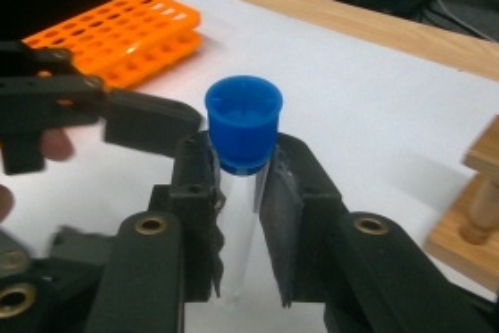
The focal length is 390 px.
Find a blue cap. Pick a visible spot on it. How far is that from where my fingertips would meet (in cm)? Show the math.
Where the fingertips would meet: pixel (230, 167), depth ≈ 11.2 cm
Blue cap: pixel (244, 97), depth ≈ 7.1 cm
Forward = object depth - fingertip depth = 7.1 - 11.2 = -4.1 cm
Right of the fingertips ≈ -0.1 cm
Down from the fingertips ≈ -1.5 cm
Total distance = √(forward² + right² + down²) = √((-4.1)² + (-0.1)² + (-1.5)²) = 4.4 cm
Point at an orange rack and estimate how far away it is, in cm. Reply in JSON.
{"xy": [133, 34], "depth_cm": 39.6}
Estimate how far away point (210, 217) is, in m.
0.07
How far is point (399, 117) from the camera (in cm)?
31.8
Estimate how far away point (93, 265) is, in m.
0.09
